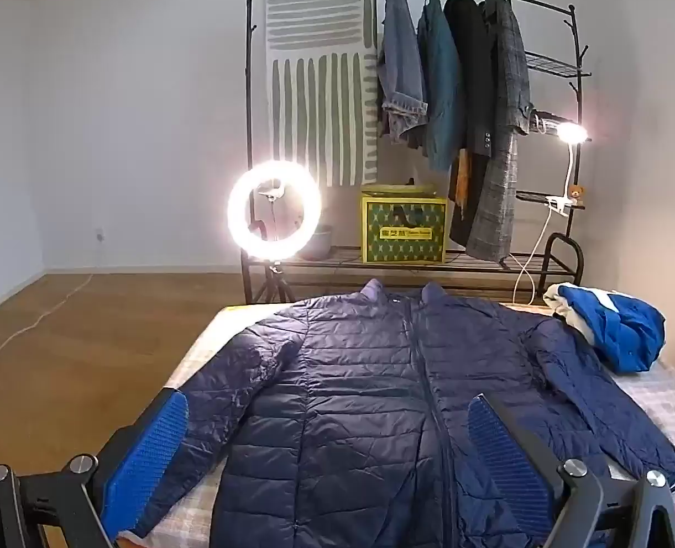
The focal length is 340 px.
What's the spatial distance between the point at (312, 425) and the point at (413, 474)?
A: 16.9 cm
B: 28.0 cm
A
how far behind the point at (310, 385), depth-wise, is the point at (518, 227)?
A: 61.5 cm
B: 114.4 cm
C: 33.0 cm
B
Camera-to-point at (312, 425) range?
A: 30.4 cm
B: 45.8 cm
B
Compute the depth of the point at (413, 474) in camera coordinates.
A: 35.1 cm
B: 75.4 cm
A
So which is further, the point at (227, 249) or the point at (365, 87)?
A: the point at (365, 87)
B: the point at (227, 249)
B
